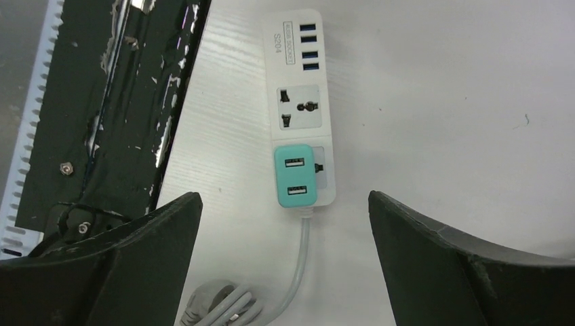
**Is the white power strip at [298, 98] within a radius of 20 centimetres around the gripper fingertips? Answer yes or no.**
yes

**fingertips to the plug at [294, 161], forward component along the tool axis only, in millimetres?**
39 millimetres along the approach axis.

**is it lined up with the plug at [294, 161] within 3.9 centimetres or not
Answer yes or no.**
yes

